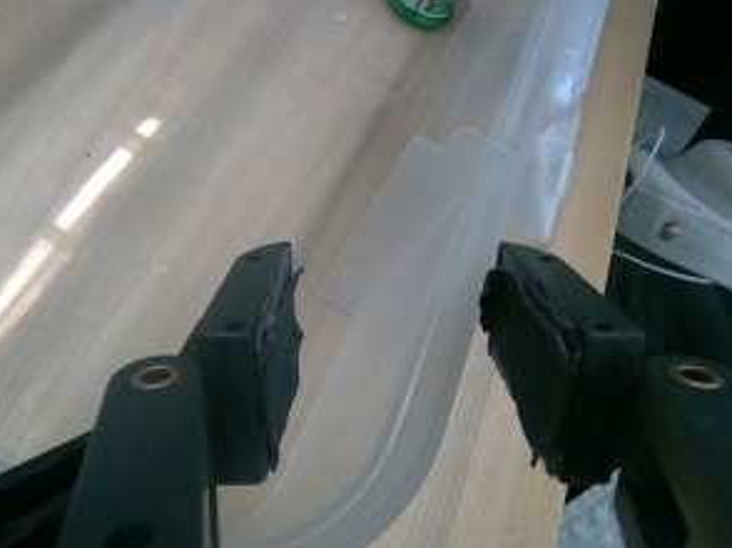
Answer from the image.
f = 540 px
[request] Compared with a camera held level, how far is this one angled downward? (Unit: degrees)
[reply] 58 degrees
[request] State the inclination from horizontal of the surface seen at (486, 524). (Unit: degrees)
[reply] 0 degrees
